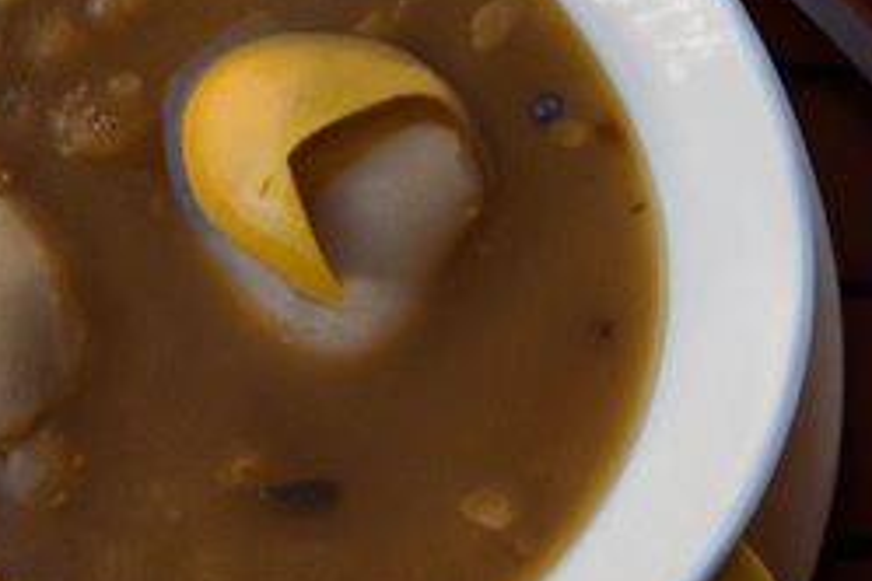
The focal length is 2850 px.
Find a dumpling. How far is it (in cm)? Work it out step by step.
Position in the image: (327, 183)
Endpoints: (232, 50), (418, 309)
Span in the image = √((418 - 232)² + (309 - 50)²) = 319 px
Physical span ≈ 4.5 cm
Depth = focal length · physical span / span in the image = 2850 · 4.5 / 319 = 40.2 cm
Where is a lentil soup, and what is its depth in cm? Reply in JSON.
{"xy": [166, 379], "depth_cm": 40.3}
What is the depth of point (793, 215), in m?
0.38
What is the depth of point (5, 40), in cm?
42.0
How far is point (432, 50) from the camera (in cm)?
42.0
